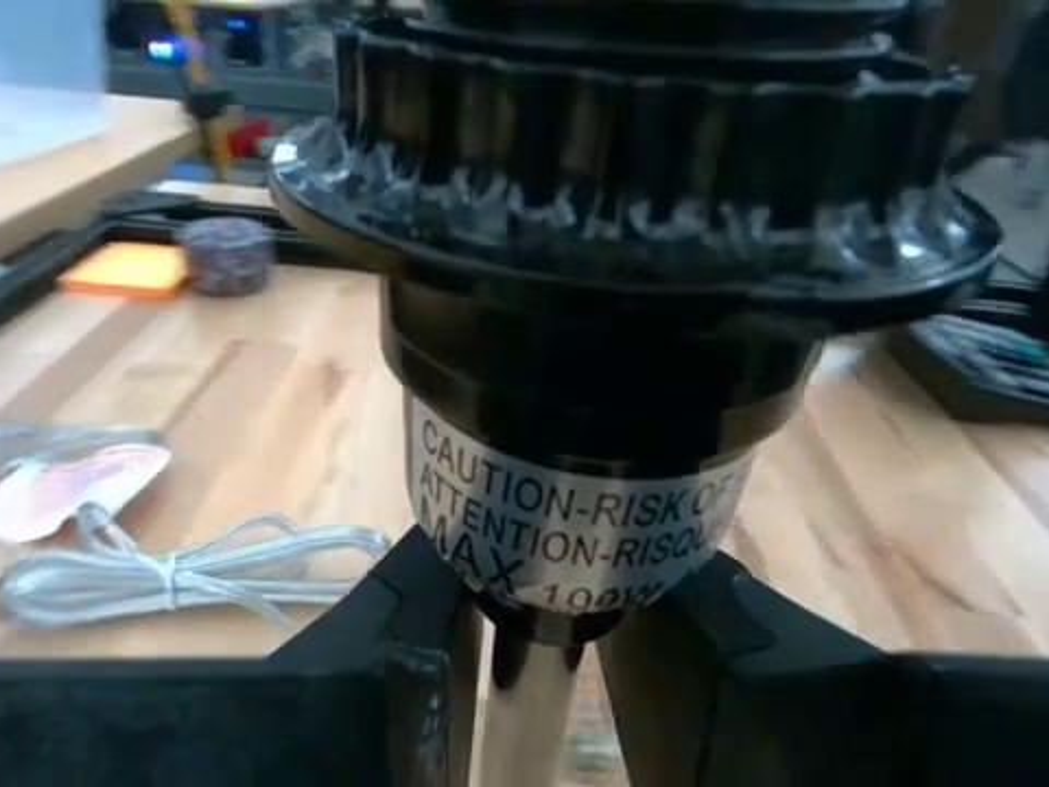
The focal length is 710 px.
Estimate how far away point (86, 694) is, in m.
0.035
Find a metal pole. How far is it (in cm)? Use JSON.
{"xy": [532, 667], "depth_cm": 8.0}
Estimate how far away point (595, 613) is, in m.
0.075
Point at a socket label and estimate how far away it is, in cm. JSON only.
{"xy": [571, 543], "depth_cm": 6.6}
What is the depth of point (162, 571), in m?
0.225
